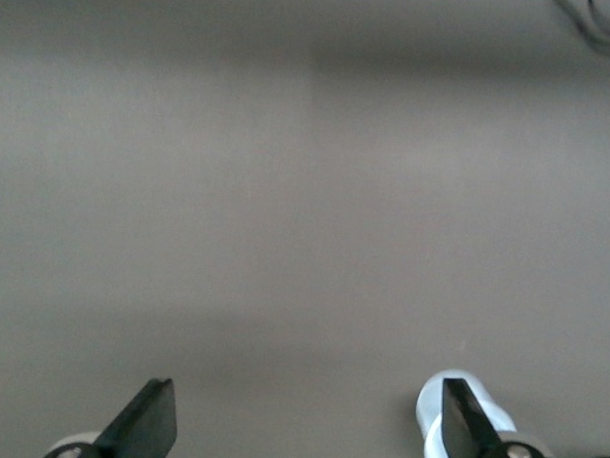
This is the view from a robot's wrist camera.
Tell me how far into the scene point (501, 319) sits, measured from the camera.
51.9 centimetres
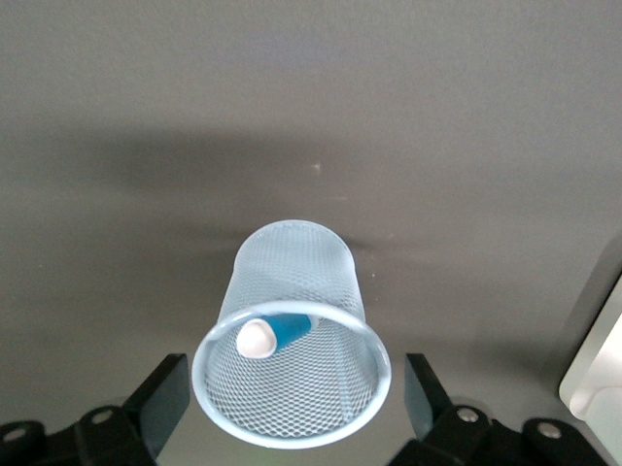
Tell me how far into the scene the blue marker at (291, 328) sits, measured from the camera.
18.2 centimetres
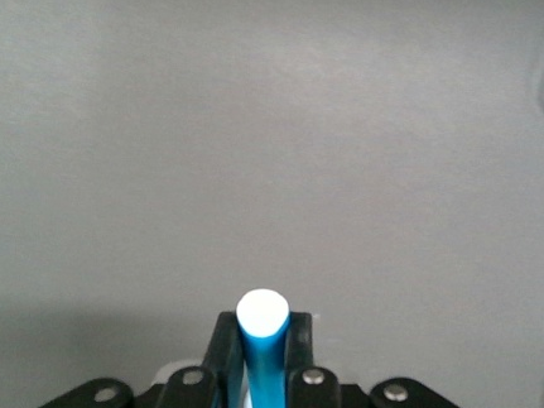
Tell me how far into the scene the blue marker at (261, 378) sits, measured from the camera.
15.5 centimetres
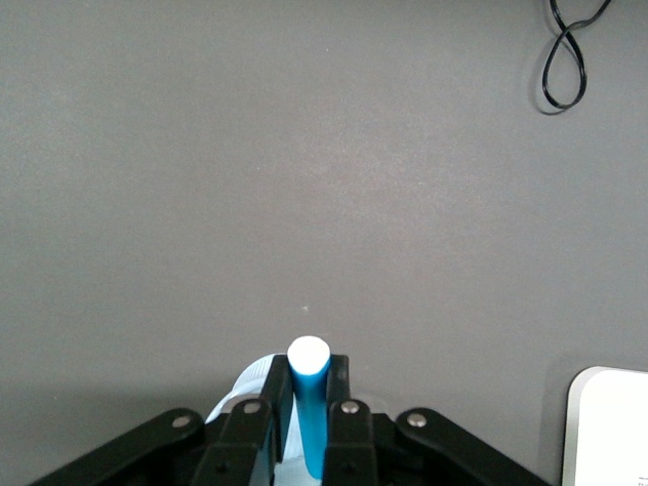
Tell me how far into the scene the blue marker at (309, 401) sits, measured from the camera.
15.0 centimetres
